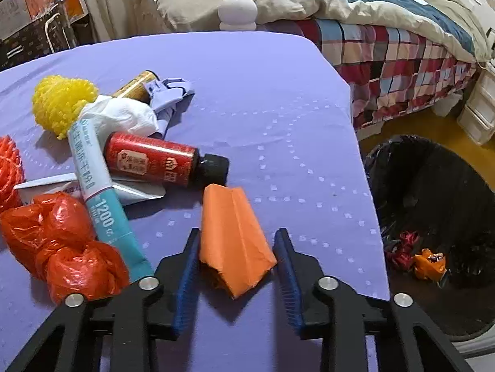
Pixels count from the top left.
Input: How broad is the red bottle in inches?
Output: 0.9
Input: From the camera's point of view, is the red plastic bag at column 49, row 235 or the teal-and-white squeeze tube farther away?
Output: teal-and-white squeeze tube
